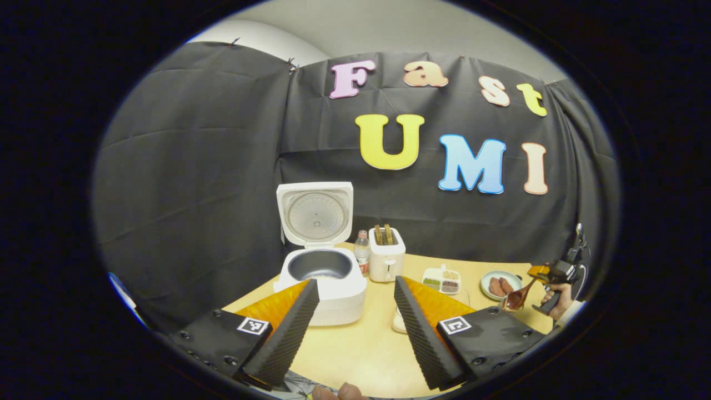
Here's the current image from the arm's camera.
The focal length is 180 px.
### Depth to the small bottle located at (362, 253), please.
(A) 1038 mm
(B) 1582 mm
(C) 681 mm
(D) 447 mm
C

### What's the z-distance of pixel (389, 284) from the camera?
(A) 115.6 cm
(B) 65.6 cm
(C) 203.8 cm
B

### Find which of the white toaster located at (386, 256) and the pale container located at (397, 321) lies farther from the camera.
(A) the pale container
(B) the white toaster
B

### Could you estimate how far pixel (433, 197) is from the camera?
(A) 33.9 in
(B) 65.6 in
A

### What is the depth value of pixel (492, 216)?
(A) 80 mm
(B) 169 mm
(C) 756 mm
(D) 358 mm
C

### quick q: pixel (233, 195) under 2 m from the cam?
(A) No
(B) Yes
B

